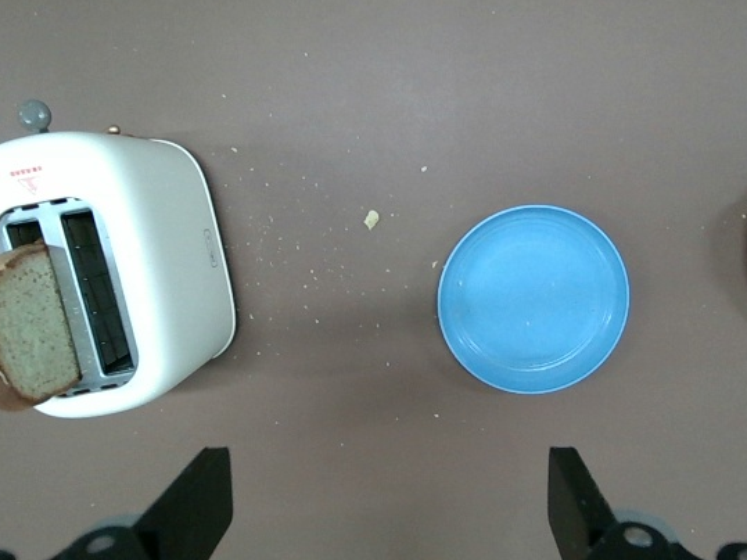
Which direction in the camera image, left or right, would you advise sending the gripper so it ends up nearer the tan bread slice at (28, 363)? left
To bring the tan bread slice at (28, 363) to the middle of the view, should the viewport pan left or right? left
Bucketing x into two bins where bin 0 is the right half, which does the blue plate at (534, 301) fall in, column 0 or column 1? column 0
